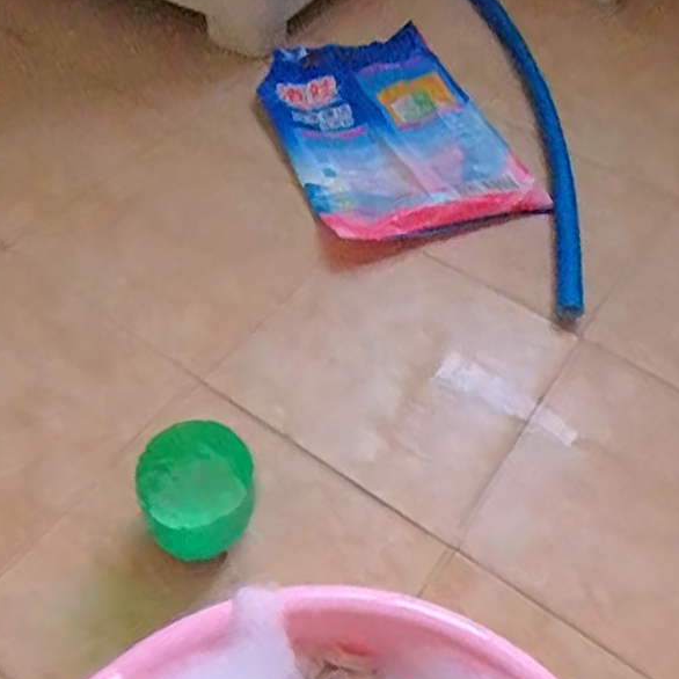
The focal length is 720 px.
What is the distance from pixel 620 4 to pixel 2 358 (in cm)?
121.4

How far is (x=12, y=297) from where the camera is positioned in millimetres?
787

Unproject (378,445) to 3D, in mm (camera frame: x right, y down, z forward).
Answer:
(38, 105, 712)

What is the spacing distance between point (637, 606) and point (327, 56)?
0.863 metres

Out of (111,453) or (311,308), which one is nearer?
(111,453)

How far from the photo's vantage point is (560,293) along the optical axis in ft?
2.720

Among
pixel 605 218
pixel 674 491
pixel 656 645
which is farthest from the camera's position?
pixel 605 218

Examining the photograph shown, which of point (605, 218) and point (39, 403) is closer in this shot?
point (39, 403)

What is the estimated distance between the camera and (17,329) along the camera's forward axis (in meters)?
0.767

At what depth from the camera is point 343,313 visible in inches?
31.31

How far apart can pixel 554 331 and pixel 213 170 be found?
494mm

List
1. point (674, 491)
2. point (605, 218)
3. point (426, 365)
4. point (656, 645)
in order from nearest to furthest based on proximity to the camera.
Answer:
point (656, 645) → point (674, 491) → point (426, 365) → point (605, 218)

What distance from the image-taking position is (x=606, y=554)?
66.0 centimetres

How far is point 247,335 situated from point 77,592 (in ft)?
0.986

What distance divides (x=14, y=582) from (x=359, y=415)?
1.128ft

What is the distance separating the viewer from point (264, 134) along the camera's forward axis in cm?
99.6

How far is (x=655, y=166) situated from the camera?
1.019 m

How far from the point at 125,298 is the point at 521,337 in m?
0.440

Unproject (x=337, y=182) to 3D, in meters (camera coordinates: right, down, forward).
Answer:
(-0.002, -0.201, 0.927)

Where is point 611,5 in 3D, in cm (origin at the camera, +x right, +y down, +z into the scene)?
(49.9, -61.4, 132.6)

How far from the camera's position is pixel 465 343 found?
0.798 m

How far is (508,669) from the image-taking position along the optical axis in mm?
436

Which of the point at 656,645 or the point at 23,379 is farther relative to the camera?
the point at 23,379
